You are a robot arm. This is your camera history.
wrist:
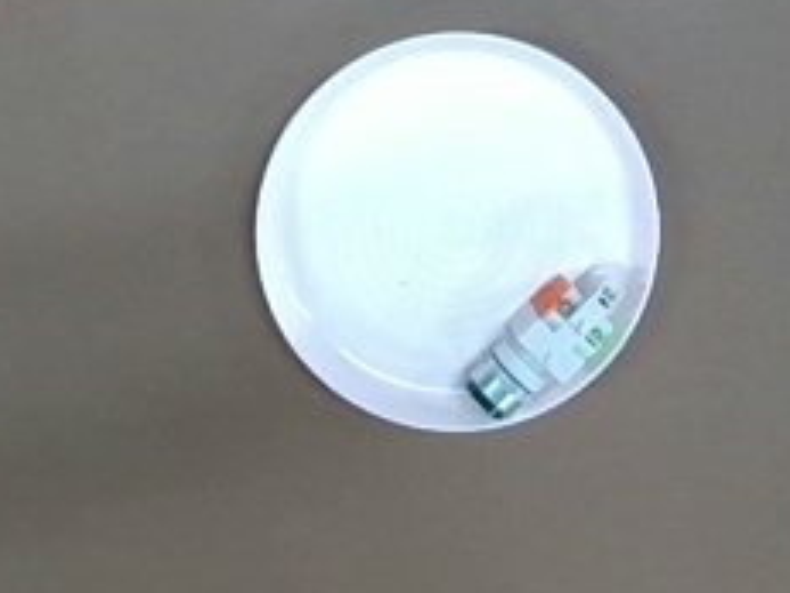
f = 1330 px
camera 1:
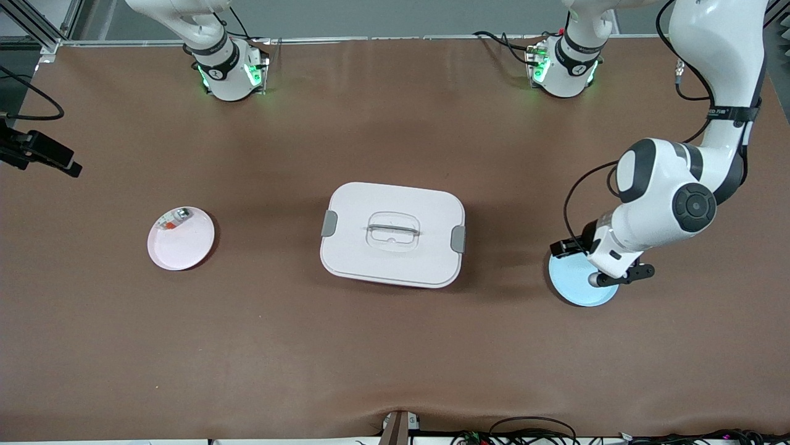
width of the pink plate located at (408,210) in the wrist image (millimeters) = 186
